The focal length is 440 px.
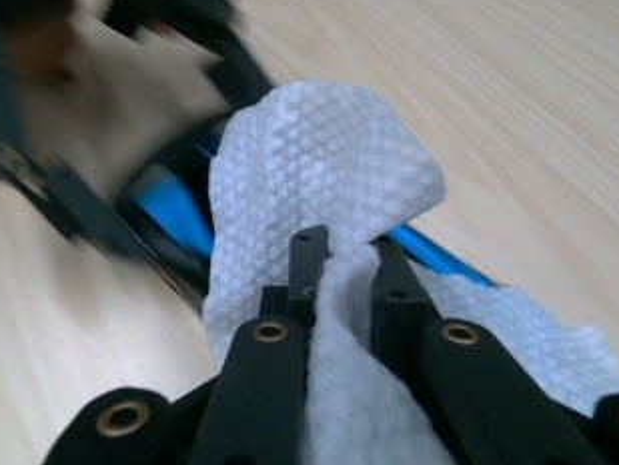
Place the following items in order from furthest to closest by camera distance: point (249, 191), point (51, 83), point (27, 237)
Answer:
point (51, 83), point (27, 237), point (249, 191)

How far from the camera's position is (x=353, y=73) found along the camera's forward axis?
0.710ft

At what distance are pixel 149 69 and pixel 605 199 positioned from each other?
0.700ft

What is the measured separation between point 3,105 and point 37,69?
9.2 cm

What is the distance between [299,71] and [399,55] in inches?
2.13

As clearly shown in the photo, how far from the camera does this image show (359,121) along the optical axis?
3.90 inches

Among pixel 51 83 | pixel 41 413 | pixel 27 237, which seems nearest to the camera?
pixel 41 413

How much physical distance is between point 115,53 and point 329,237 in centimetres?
18.5

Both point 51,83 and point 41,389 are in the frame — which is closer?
point 41,389

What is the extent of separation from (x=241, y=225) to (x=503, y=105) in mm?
163

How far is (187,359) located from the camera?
0.136 metres

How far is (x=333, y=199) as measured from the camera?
9.9 cm

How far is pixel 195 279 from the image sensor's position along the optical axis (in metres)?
0.111

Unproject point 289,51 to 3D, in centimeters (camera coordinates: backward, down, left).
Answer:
(-22.4, -9.4, 1.0)

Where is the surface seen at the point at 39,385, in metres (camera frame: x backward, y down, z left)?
(-0.129, 0.047, 0.082)

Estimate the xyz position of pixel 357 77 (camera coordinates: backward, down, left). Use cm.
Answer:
(-21.5, -7.7, -2.4)

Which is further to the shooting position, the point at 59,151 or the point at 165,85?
the point at 165,85

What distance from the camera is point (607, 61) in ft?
0.755

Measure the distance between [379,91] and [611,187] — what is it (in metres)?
0.107

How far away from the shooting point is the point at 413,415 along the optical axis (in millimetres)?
61

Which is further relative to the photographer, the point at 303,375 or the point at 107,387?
the point at 107,387

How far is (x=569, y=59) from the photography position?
0.755 ft

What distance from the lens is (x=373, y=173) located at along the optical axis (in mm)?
97
